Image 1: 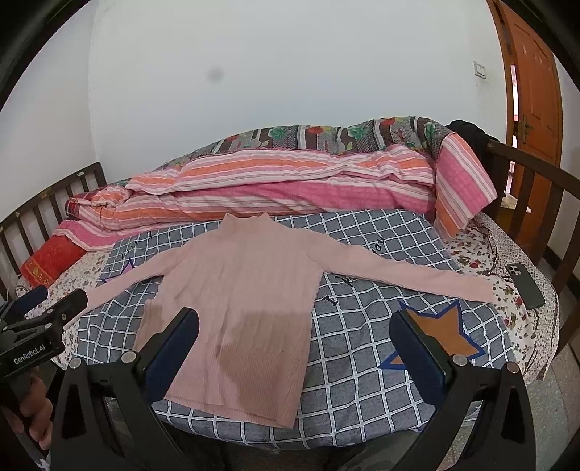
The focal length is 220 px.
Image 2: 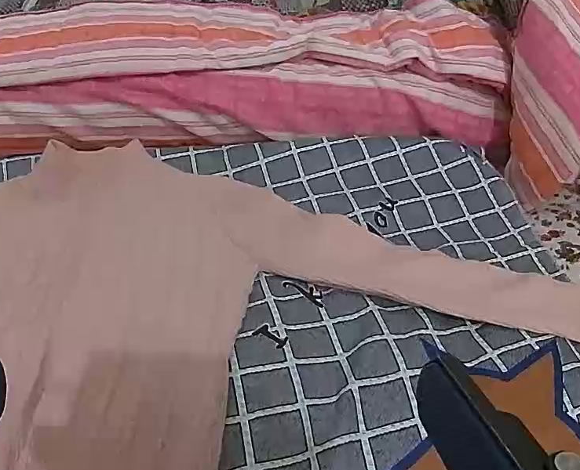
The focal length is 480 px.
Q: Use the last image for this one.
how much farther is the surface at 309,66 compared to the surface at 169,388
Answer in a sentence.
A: The distance from the camera to the surface at 309,66 exceeds that to the surface at 169,388 by 28.7 cm.
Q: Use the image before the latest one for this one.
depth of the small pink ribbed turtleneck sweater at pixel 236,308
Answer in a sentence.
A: From the look of it, the small pink ribbed turtleneck sweater at pixel 236,308 is 36.9 cm from the camera.
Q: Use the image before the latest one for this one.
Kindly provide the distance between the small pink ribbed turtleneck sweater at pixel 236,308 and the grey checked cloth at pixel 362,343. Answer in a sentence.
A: The Euclidean distance from the small pink ribbed turtleneck sweater at pixel 236,308 to the grey checked cloth at pixel 362,343 measures 21.7 cm.
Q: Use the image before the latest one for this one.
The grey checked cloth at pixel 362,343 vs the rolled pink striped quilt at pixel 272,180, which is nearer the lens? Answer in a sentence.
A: Of the grey checked cloth at pixel 362,343 and the rolled pink striped quilt at pixel 272,180, the one in front from the camera's view is the grey checked cloth.
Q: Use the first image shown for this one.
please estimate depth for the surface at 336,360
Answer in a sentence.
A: The z-distance from the camera to the surface at 336,360 is 28.8 cm.
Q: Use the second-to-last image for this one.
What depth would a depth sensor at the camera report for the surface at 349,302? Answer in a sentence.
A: The z-distance from the camera to the surface at 349,302 is 37.2 cm.
